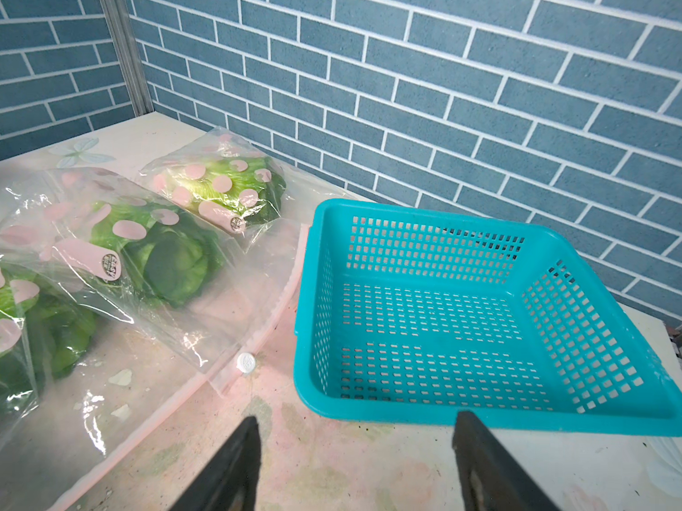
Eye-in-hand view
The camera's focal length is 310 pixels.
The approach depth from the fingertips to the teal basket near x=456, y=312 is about 11.8 inches.
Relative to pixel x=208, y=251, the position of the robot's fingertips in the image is lower.
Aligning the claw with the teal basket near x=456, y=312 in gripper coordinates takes 5.9 inches right and 7.3 inches down.
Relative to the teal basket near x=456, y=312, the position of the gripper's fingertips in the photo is lower.
